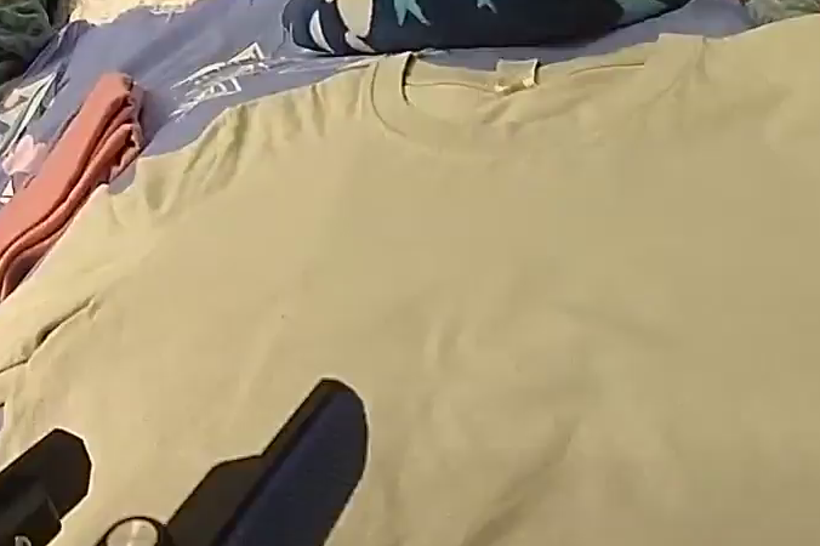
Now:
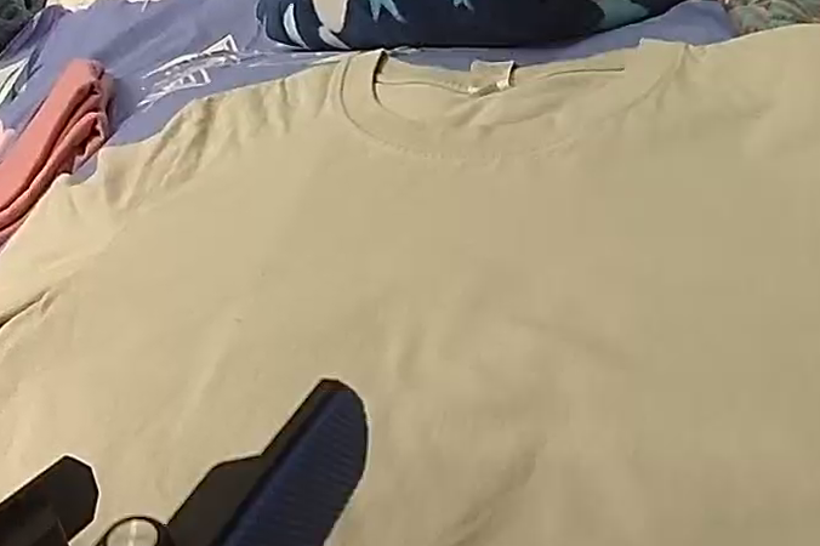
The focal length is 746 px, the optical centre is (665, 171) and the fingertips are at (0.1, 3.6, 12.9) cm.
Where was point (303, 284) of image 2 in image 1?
[345, 281]
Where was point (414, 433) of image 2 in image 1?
[454, 418]
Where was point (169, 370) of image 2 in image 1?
[218, 367]
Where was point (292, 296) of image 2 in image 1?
[334, 293]
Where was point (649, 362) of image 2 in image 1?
[678, 343]
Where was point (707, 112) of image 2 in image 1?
[727, 102]
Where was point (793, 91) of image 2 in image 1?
[809, 79]
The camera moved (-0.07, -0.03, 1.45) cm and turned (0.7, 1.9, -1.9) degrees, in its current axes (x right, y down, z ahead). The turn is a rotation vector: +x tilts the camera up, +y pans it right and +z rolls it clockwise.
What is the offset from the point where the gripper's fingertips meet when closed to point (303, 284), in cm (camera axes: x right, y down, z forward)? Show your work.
In image 1: (345, 281)
Lens distortion: too large to triangulate
Depth by eye ≈ 27.3 cm
Right of the camera ≈ -14.6 cm
Down from the camera ≈ 4.6 cm
From the fingertips = (right, down, depth) − fingertips = (-14.6, 4.6, 27.3) − (0.1, 3.6, 12.9) = (-14.7, 1.0, 14.4) cm
Would closing now pinch that exact spot? no
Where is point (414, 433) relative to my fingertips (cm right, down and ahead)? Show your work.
In image 1: (454, 418)
Lens distortion: too large to triangulate
Depth by eye ≈ 21.9 cm
Right of the camera ≈ -8.1 cm
Down from the camera ≈ 8.4 cm
From the fingertips = (right, down, depth) − fingertips = (-8.1, 8.4, 21.9) − (0.1, 3.6, 12.9) = (-8.2, 4.8, 9.0) cm
Would closing now pinch that exact spot? no
